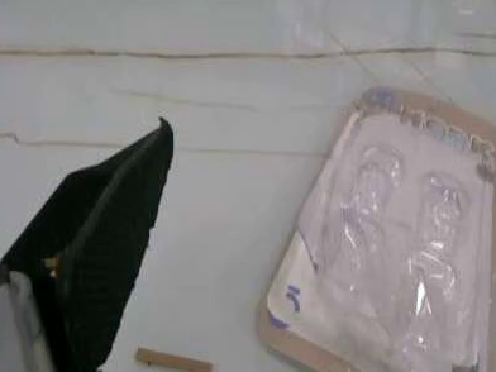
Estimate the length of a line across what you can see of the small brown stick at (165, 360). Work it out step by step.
Real size ≈ 3.6 cm
Edge pixels: (136, 354), (211, 370)
Apparent size = √((211 - 136)² + (370 - 354)²) = 77 px
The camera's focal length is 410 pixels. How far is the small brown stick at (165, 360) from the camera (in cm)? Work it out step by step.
Depth = focal length · real size / apparent size = 410 · 3.6 / 77 = 19.2 cm
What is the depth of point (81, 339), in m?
0.074
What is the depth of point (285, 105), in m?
0.319
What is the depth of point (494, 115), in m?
0.323
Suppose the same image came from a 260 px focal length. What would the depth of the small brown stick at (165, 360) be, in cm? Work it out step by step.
Depth = focal length · real size / apparent size = 260 · 3.6 / 77 = 12.2 cm
